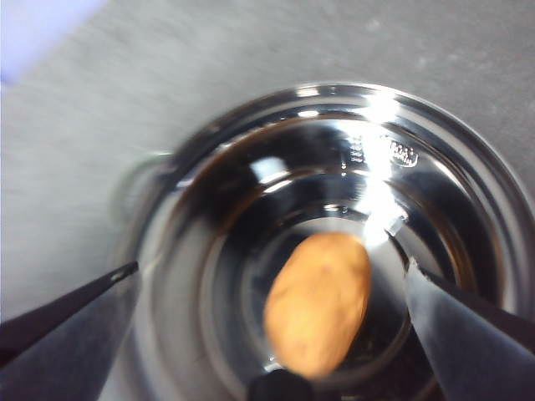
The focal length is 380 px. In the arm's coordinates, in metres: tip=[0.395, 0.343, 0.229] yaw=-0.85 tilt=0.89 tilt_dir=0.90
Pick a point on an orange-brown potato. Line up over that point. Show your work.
Orange-brown potato: at (319, 303)
Where the gripper would land: (308, 325)
Error right in the image ≈ 0.007 m
Error up in the image ≈ 0.012 m
Image right, in the arm's axes = (cos(yaw), sin(yaw)) = (cos(-0.85), sin(-0.85)) = (0.660, -0.751)
Image up, in the arm's axes = (-sin(yaw), cos(yaw)) = (0.751, 0.660)
Move = error right * image right + error up * image up = 0.007 * (0.660, -0.751) + 0.012 * (0.751, 0.660) = (0.014, 0.003) m
Target = tip + move = (0.395, 0.343) + (0.014, 0.003) = (0.409, 0.346) m
Length of the move = sqrt(0.014^2 + 0.003^2) = 0.014 m
Lined up before moving (within 0.02 m)? 0.014 < 0.02, so yes
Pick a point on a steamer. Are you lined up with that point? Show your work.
Steamer: at (468, 175)
Where the gripper would land: (308, 325)
Error right in the image ≈ 0.093 m
Error up in the image ≈ 0.070 m
Image right, in the arm's axes = (cos(yaw), sin(yaw)) = (cos(-0.85), sin(-0.85)) = (0.660, -0.751)
Image up, in the arm's axes = (-sin(yaw), cos(yaw)) = (0.751, 0.660)
Move = error right * image right + error up * image up = 0.093 * (0.660, -0.751) + 0.070 * (0.751, 0.660) = (0.114, -0.024) m
Target = tip + move = (0.395, 0.343) + (0.114, -0.024) = (0.509, 0.319) m
Length of the move = sqrt(0.114^2 + (-0.024)^2) = 0.116 m
Lined up (within 0.02 m)? 0.116 >= 0.02, so no
